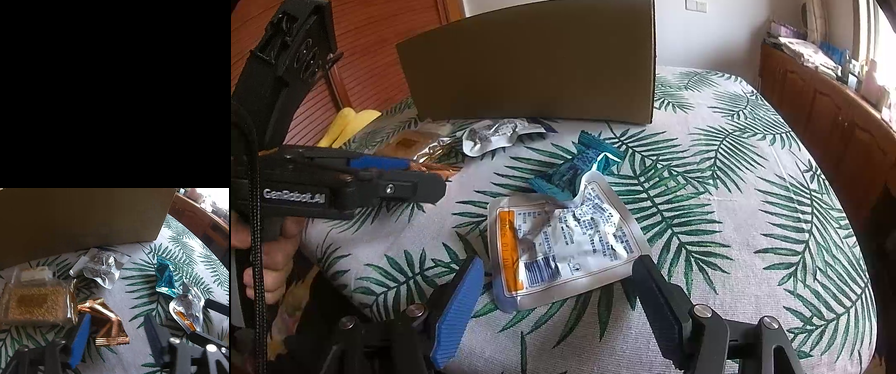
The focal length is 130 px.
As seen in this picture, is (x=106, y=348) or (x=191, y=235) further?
(x=191, y=235)

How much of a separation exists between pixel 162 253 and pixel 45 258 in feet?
0.68

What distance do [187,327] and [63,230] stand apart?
20.6 cm

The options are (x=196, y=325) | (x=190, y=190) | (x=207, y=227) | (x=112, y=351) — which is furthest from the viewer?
(x=190, y=190)

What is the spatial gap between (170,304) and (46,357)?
13.9cm

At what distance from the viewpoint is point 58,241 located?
168 mm

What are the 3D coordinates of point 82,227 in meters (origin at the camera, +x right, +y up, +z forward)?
(-0.046, 0.075, 0.167)

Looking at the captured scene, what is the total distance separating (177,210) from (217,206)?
1.774ft

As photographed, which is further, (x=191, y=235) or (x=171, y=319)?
(x=191, y=235)

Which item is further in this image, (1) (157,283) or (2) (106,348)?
(1) (157,283)

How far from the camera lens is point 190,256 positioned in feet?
0.82

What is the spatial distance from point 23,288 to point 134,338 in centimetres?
13.8

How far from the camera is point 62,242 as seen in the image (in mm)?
175

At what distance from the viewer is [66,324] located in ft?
0.38

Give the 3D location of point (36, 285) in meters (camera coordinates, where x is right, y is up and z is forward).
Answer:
(-0.089, -0.005, 0.130)

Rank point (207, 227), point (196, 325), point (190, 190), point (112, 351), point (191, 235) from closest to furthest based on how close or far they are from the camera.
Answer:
point (112, 351), point (196, 325), point (191, 235), point (207, 227), point (190, 190)

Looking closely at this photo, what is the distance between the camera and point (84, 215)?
0.15 m

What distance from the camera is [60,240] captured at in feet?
0.56

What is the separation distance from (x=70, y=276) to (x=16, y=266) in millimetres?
99

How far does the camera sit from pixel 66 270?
17.3 centimetres

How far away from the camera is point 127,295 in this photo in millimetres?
164

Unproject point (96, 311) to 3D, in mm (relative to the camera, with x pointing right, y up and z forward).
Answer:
(-17, -29, 119)

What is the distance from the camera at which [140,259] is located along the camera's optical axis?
21.1 centimetres
